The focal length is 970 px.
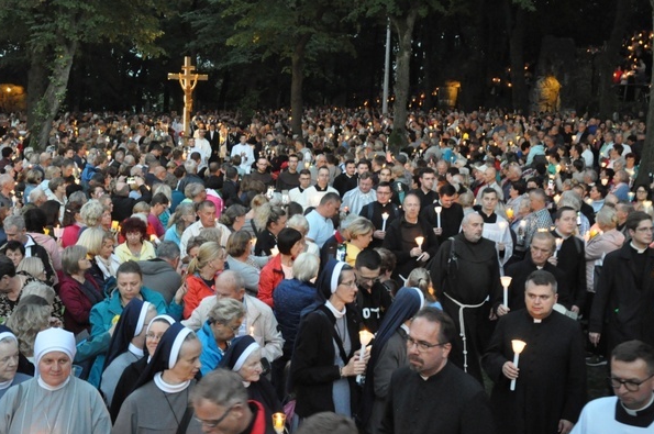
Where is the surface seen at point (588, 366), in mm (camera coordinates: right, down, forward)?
(2962, 1693, 11094)

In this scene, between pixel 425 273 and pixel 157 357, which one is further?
pixel 425 273

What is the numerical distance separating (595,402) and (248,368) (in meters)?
1.87

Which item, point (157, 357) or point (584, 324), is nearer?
point (157, 357)

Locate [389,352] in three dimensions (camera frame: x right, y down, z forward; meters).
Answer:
(0.41, 0.89, 6.37)

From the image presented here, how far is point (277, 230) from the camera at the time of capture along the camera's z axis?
10.3 metres

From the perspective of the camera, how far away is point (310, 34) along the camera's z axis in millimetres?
33469

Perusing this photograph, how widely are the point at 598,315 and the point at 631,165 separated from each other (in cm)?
1015

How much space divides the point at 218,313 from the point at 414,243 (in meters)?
4.70

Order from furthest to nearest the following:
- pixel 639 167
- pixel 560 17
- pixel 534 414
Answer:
pixel 560 17
pixel 639 167
pixel 534 414

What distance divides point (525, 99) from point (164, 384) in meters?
40.4

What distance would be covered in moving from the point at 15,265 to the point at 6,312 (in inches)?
44.0

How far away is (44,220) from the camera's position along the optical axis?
10165 millimetres

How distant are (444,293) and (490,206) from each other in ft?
6.46

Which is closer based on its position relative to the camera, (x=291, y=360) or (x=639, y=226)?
(x=291, y=360)

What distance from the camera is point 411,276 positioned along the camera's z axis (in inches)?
289

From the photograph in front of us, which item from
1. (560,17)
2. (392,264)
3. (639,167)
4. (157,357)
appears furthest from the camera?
(560,17)

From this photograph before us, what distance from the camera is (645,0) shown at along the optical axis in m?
44.3

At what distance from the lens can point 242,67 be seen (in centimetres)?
5465

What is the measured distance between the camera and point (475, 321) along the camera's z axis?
9.46 meters

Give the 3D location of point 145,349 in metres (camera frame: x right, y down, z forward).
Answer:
(-1.13, 0.83, 6.03)

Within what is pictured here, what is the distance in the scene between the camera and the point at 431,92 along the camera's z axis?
54032mm

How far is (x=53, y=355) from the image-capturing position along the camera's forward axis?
513 centimetres
